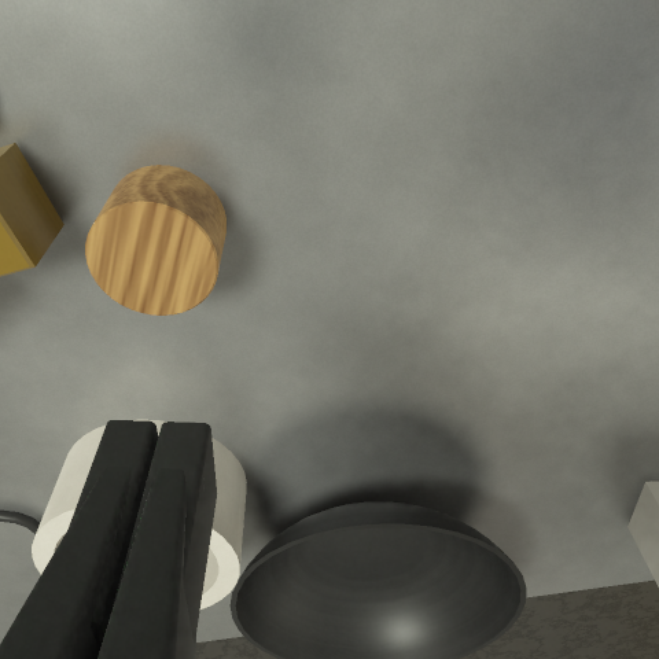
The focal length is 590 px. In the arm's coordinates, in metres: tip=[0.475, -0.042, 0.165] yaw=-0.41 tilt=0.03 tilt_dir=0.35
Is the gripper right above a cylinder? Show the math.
Cylinder: at (158, 240)
Going straight down, the gripper lands at: (231, 172)
Gap right in the picture ≈ -0.021 m
Gap up in the picture ≈ -0.011 m
Picture right, in the arm's axes = (cos(yaw), sin(yaw)) = (cos(-0.41), sin(-0.41)) = (0.917, -0.399)
Picture up, in the arm's axes = (-sin(yaw), cos(yaw)) = (0.399, 0.917)
Move = gap right · picture right + gap up · picture up = -0.021 · (0.917, -0.399) + (-0.011) · (0.399, 0.917) = (-0.024, -0.002) m
Target = tip + move = (0.475, -0.042) + (-0.024, -0.002) = (0.451, -0.044) m
Length of the move = √((-0.024)² + (-0.002)²) = 0.024 m
Lined up (within 0.02 m)? 0.024 ≥ 0.02, so no
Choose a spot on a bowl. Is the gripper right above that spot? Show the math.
Bowl: at (378, 586)
Going straight down, the gripper lands at: (231, 172)
Gap right in the picture ≈ 0.083 m
Gap up in the picture ≈ -0.267 m
Picture right, in the arm's axes = (cos(yaw), sin(yaw)) = (cos(-0.41), sin(-0.41)) = (0.917, -0.399)
Picture up, in the arm's axes = (-sin(yaw), cos(yaw)) = (0.399, 0.917)
Move = gap right · picture right + gap up · picture up = 0.083 · (0.917, -0.399) + (-0.267) · (0.399, 0.917) = (-0.030, -0.278) m
Target = tip + move = (0.475, -0.042) + (-0.030, -0.278) = (0.445, -0.320) m
Length of the move = √((-0.030)² + (-0.278)²) = 0.280 m
Lined up (within 0.02 m)? 0.280 ≥ 0.02, so no
